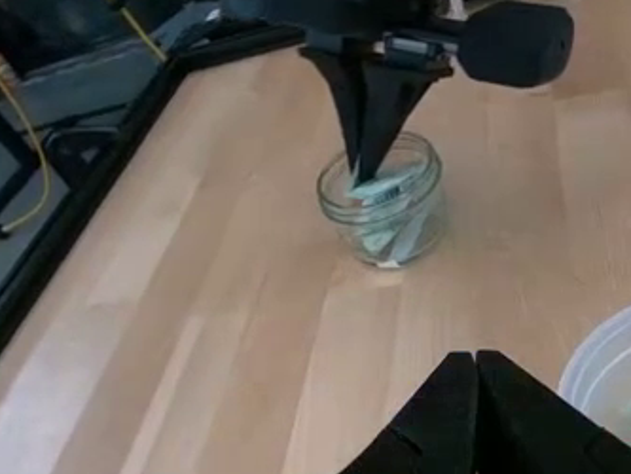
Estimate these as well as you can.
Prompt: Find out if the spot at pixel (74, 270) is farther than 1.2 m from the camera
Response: no

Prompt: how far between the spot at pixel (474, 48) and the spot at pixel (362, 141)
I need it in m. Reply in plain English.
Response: The Euclidean distance from the spot at pixel (474, 48) to the spot at pixel (362, 141) measures 0.082 m.

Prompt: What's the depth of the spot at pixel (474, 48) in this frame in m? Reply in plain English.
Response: The camera is separated from the spot at pixel (474, 48) by 0.292 m.

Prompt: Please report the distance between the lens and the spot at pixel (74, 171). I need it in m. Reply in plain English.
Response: The range from the camera to the spot at pixel (74, 171) is 0.619 m.

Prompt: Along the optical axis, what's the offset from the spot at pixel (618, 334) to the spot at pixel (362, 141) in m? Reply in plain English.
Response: Compared with the spot at pixel (618, 334), the spot at pixel (362, 141) is farther from the lens by 0.137 m.

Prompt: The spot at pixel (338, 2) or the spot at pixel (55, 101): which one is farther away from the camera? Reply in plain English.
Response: Depth comparison of the spot at pixel (338, 2) and the spot at pixel (55, 101): the farther is the spot at pixel (55, 101).

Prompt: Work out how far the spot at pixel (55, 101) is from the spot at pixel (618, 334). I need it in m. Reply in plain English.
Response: Going straight from the spot at pixel (55, 101) to the spot at pixel (618, 334) covers 3.844 m.

